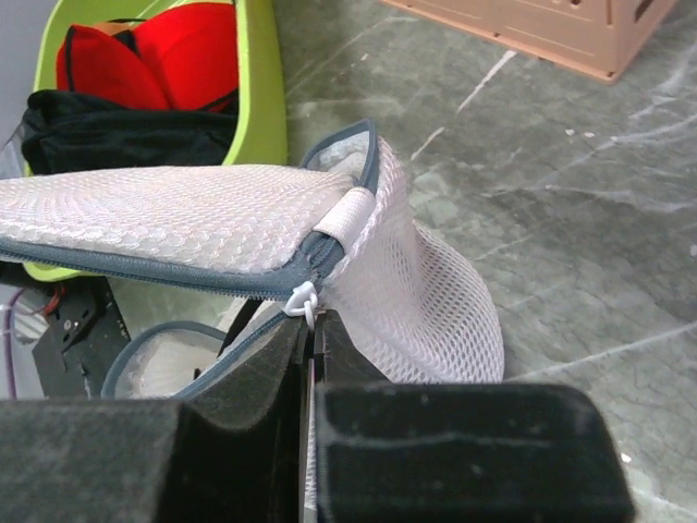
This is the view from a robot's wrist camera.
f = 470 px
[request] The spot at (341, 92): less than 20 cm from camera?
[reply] No.
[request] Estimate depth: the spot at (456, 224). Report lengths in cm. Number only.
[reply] 30.3
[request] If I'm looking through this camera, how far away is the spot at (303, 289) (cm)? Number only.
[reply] 13.0
